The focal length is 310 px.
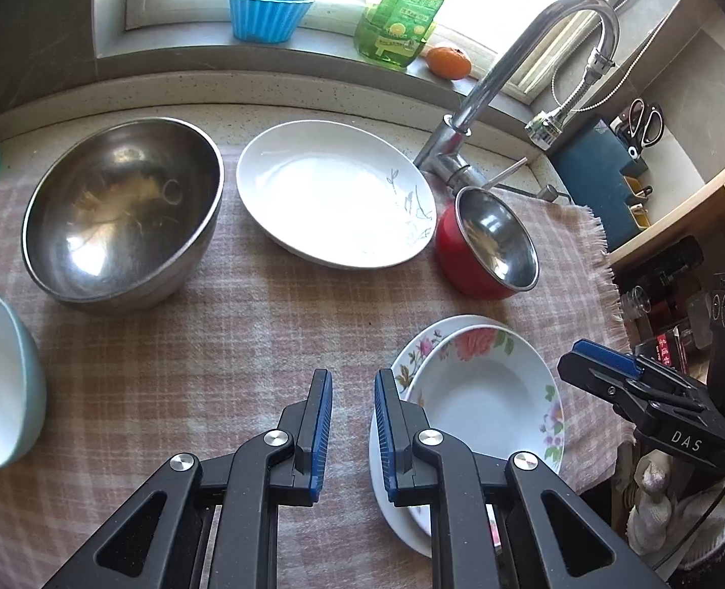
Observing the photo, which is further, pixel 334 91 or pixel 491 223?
pixel 334 91

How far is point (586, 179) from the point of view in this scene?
47.7cm

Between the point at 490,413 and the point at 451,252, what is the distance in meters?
0.143

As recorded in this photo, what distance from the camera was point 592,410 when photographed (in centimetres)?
31.3

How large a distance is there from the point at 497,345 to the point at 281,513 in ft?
0.688

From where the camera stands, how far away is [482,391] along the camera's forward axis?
241 mm

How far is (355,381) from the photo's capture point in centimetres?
21.8

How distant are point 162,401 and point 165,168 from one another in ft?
0.530

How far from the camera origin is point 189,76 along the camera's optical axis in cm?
27.3

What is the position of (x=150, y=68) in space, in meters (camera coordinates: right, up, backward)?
(-0.266, 0.290, -0.244)

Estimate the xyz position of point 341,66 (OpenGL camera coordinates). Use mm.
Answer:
(-26, 305, -335)

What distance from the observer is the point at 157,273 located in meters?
0.130

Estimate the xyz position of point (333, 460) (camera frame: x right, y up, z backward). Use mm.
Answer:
(-19, -114, -191)

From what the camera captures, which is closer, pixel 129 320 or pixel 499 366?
pixel 129 320

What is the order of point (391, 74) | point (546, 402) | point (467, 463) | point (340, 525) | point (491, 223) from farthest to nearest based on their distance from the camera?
point (391, 74), point (491, 223), point (546, 402), point (340, 525), point (467, 463)

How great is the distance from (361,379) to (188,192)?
0.589 ft

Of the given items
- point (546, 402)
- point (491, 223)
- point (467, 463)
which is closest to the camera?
point (467, 463)

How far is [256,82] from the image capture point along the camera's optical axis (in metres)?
0.316

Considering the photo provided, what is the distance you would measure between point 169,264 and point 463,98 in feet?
1.588

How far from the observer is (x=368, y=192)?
299 millimetres

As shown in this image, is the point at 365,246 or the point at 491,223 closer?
the point at 365,246

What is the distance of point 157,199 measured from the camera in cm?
17.3

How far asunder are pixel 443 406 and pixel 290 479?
18.3cm
